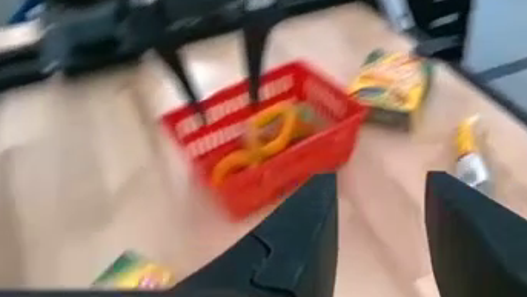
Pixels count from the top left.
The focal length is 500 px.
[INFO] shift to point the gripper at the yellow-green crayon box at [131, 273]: 15.2 cm left / 16.4 cm down
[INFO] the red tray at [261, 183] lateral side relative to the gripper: left
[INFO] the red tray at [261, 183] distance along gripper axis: 25.6 cm
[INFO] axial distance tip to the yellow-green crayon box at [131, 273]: 18.3 cm
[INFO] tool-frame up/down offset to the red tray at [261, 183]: 13.4 cm down
